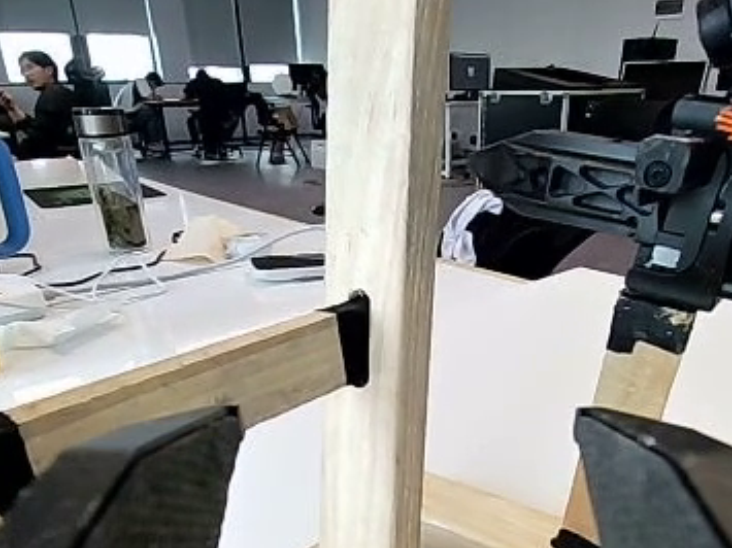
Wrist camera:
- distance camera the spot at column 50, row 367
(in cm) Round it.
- 53 cm
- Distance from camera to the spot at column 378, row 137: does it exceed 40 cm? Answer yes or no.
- no
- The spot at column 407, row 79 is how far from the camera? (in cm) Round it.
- 19 cm
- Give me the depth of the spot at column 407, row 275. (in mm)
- 194 mm
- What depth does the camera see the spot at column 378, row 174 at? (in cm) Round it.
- 20 cm
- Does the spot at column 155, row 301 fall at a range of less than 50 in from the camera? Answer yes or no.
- yes
